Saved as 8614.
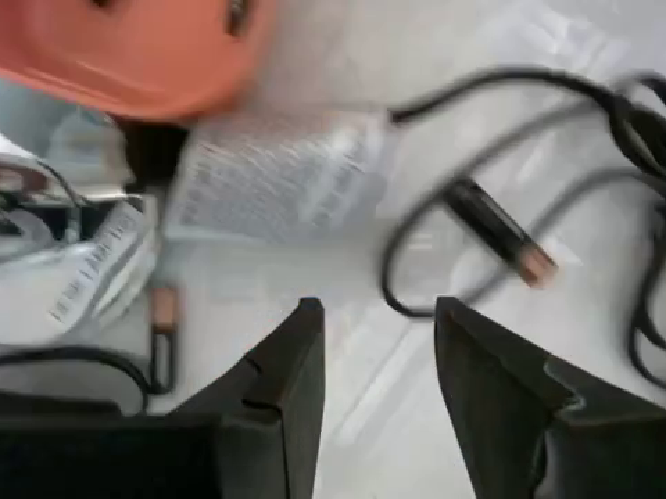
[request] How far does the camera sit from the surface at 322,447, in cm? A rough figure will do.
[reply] 19 cm
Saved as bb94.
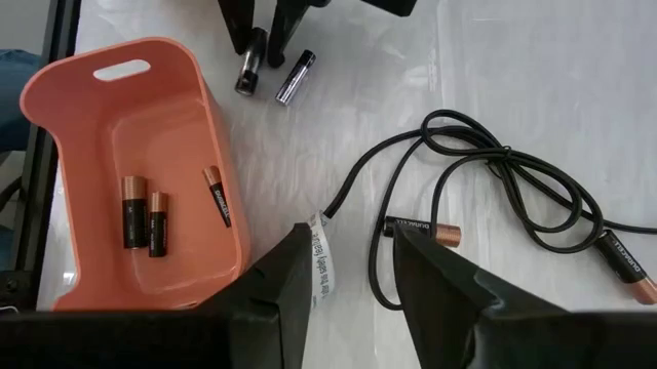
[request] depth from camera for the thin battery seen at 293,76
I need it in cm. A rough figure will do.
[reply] 24 cm
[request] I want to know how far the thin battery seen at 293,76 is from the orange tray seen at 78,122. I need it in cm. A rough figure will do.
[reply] 15 cm
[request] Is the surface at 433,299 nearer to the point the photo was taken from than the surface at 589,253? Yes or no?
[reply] Yes
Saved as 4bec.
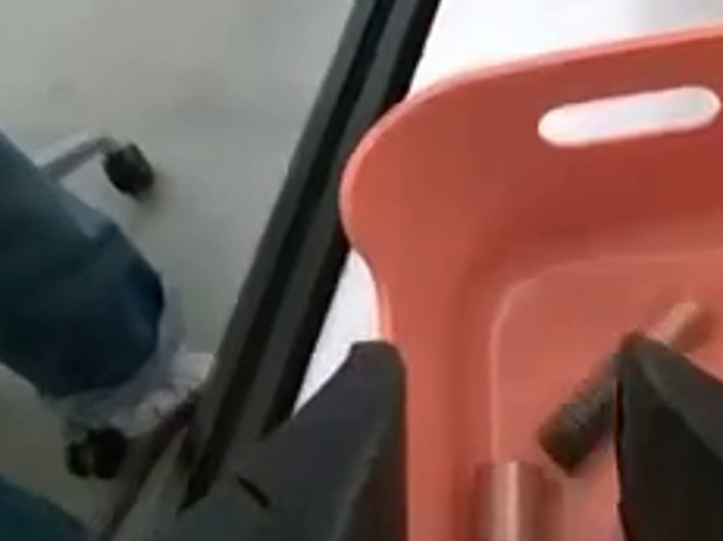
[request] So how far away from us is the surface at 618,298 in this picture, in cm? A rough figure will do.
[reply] 22 cm
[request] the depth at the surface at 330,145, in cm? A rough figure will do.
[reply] 28 cm
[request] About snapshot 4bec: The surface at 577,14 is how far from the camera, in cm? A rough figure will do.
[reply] 27 cm
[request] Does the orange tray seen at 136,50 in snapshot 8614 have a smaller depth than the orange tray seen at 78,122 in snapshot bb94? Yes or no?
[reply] Yes
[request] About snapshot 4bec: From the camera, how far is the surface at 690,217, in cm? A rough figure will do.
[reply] 21 cm
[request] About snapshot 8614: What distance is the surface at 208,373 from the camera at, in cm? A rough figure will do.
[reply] 19 cm
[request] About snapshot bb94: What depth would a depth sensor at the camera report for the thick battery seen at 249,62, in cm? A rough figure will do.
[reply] 24 cm
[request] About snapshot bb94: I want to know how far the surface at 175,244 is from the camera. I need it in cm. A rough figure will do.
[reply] 23 cm
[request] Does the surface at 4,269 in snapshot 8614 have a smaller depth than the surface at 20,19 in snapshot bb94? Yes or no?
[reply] Yes
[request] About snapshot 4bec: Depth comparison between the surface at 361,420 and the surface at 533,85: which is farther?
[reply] The surface at 533,85
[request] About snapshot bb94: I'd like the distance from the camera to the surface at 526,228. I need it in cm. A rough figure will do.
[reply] 22 cm
